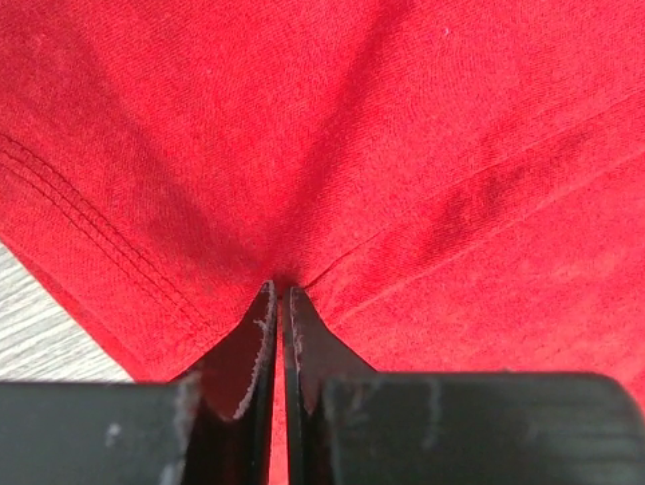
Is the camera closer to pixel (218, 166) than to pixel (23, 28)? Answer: Nope.
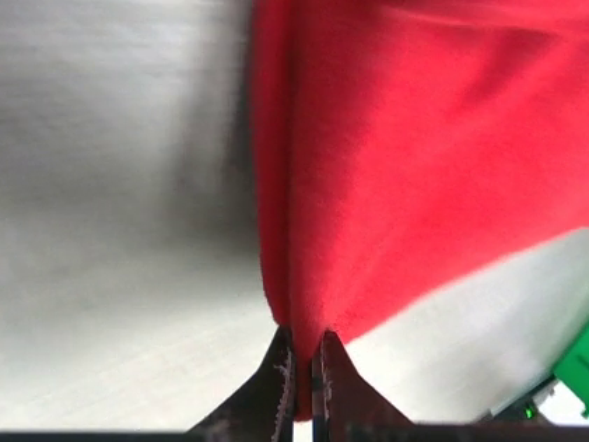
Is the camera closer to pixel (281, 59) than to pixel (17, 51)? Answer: Nope.
